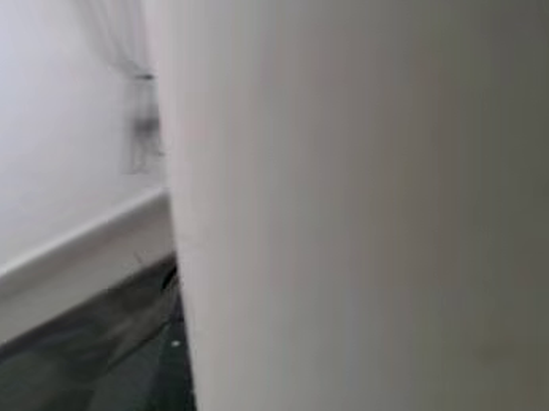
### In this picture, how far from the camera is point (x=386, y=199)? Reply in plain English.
Its depth is about 0.048 metres.

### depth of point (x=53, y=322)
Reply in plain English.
It's roughly 0.364 metres from the lens.

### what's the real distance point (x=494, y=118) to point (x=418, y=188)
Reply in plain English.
Around 0.007 metres.

